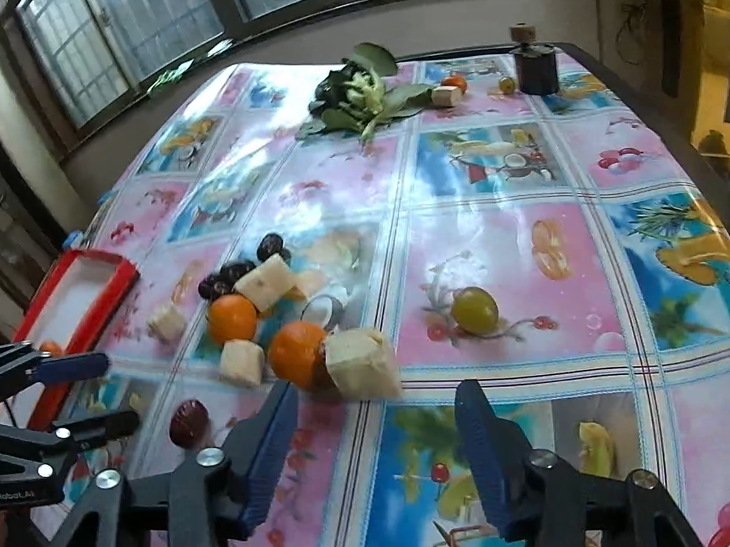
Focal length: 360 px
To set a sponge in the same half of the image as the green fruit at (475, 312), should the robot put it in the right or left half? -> right
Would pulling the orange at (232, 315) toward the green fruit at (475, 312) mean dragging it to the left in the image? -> no
